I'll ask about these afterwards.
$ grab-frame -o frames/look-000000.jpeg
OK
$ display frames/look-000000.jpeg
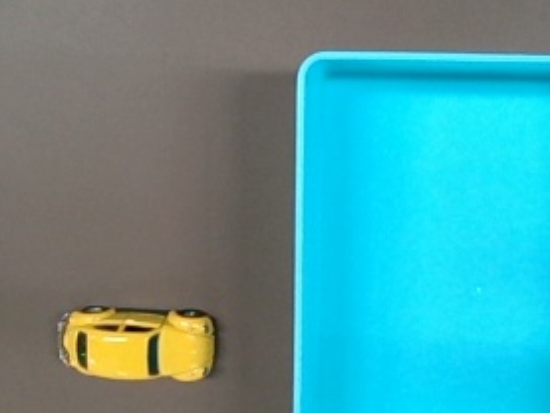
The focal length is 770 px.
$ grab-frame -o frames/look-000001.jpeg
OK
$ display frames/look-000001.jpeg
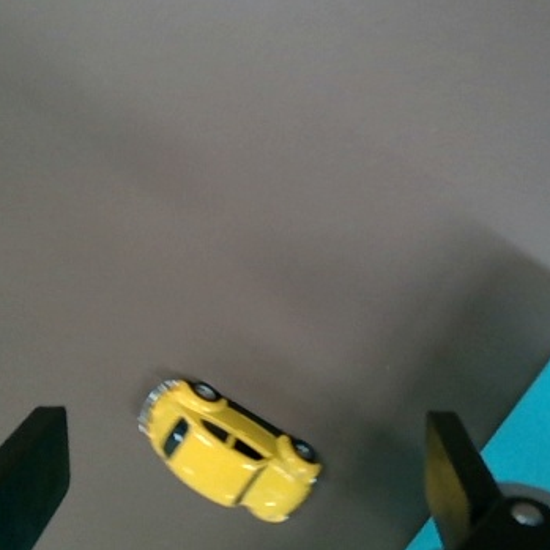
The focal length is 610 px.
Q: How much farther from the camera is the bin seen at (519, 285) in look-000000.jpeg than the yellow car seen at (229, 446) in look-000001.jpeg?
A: 0.193 m
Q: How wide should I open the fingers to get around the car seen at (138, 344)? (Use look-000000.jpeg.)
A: 0.048 m
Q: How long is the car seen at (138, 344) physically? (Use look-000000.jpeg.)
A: 0.108 m
